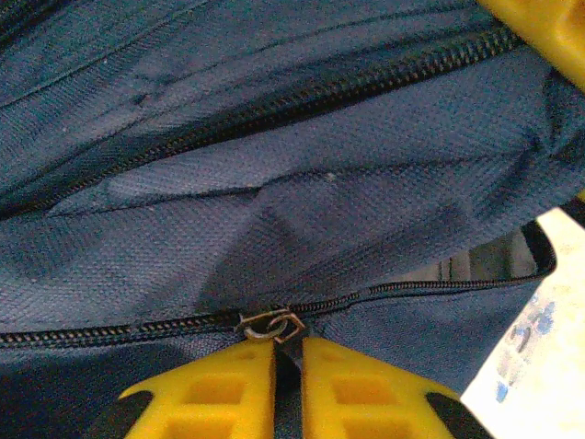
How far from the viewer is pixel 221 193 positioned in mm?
77

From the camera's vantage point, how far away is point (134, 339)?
8.5 cm

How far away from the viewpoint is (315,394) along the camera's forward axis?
0.211 feet

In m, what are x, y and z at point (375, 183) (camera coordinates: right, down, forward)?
(0.016, -0.007, 0.069)

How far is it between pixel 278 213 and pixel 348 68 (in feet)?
0.10

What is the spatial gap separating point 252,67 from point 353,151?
28 millimetres

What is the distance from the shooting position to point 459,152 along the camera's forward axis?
0.07 metres

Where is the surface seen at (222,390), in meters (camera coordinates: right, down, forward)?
(-0.014, 0.035, 0.072)

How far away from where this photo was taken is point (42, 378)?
86mm

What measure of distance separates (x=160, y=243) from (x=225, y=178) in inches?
0.77

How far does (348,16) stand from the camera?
6.7 cm

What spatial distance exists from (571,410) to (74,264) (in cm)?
41.1

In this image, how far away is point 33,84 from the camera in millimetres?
81

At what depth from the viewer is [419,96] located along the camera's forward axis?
0.214 feet

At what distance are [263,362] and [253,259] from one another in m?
0.02

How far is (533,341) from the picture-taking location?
12.78 inches

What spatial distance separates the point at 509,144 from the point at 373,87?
0.084 feet

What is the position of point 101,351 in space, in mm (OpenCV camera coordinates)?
(-46, 32, 85)
